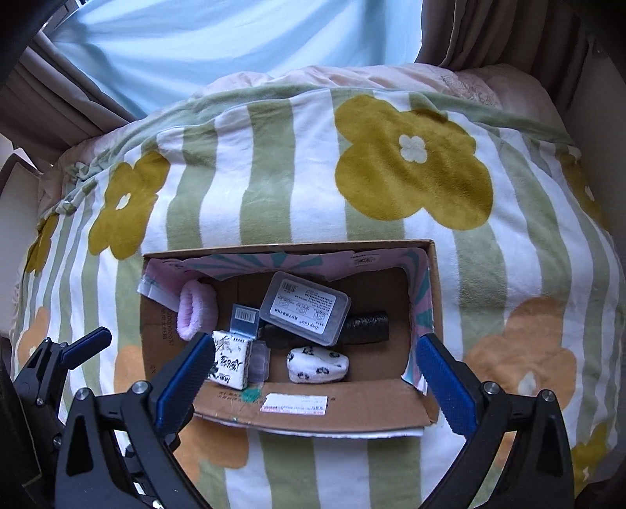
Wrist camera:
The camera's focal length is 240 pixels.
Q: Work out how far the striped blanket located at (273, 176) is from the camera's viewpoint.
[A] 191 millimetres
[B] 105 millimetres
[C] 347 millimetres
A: C
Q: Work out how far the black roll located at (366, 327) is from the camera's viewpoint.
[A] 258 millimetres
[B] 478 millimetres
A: A
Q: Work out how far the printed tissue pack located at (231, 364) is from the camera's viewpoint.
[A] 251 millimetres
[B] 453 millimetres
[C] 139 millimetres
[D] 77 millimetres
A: A
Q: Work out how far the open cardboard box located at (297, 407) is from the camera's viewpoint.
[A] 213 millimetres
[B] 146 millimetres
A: A
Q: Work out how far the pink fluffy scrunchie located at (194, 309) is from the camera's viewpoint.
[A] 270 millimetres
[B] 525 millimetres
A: A
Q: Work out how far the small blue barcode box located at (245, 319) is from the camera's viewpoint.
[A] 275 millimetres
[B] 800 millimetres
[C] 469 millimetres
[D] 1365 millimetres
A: A
